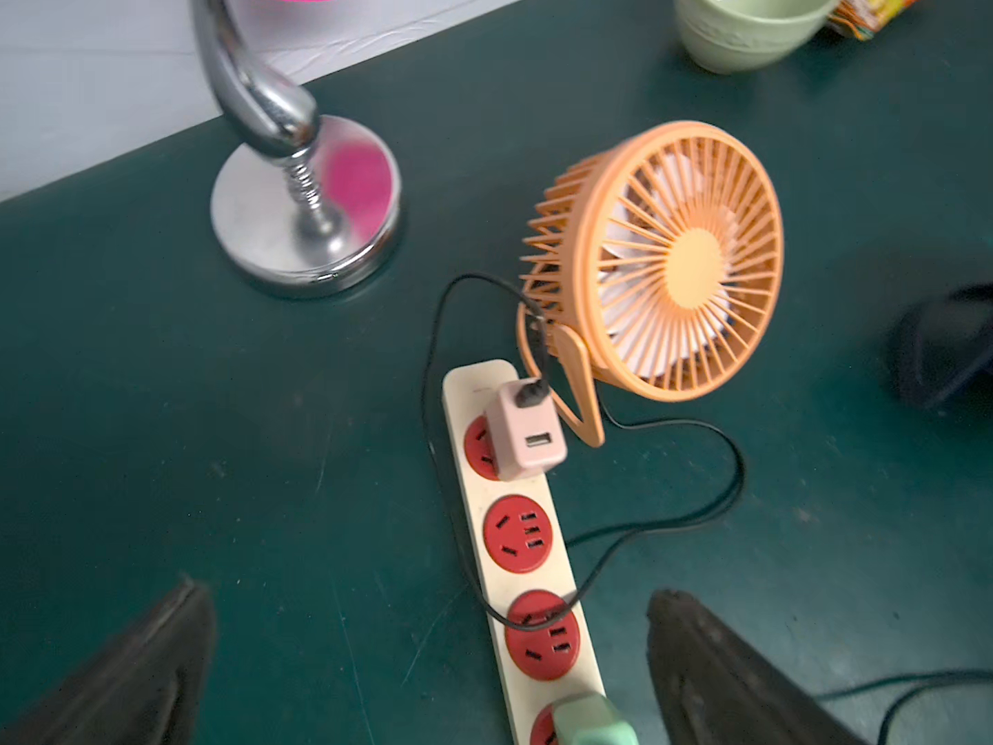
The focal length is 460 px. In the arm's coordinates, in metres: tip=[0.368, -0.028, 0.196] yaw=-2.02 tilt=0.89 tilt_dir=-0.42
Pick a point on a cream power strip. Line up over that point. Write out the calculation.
Cream power strip: at (544, 660)
Spot straight below the gripper: (443, 586)
Offset right in the image: about 0.048 m
Offset up in the image: about -0.029 m
Image right, in the arm's axes = (cos(yaw), sin(yaw)) = (cos(-2.02), sin(-2.02)) = (-0.434, -0.901)
Image up, in the arm's axes = (-sin(yaw), cos(yaw)) = (0.901, -0.434)
Move = offset right * image right + offset up * image up = 0.048 * (-0.434, -0.901) + (-0.029) * (0.901, -0.434) = (-0.047, -0.031) m
Target = tip + move = (0.368, -0.028) + (-0.047, -0.031) = (0.321, -0.059) m
Distance to move = sqrt((-0.047)^2 + (-0.031)^2) = 0.056 m
Lined up before moving (within 0.02 m)? 0.056 >= 0.02, so no
